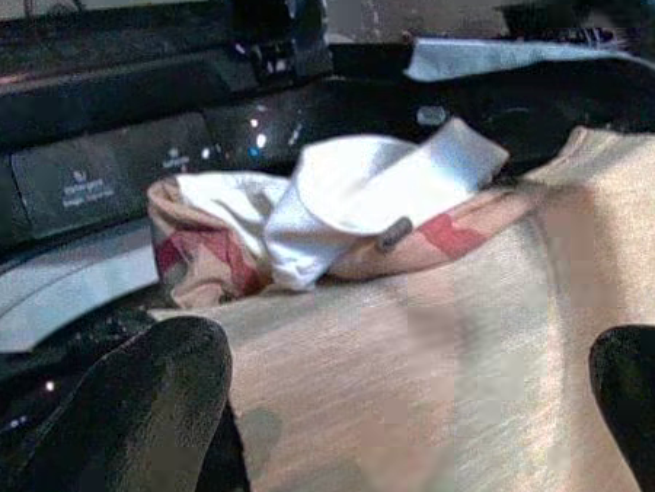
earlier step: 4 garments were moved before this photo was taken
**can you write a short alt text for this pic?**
crumpled laundry at a washer's opening

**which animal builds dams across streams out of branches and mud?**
a beaver

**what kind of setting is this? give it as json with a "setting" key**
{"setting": "opening of a top-loading washing machine"}

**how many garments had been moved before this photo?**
4 garments

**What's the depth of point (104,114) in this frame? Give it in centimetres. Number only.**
56.6

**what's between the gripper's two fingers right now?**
beige fabric

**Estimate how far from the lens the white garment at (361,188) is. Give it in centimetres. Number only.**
26.0

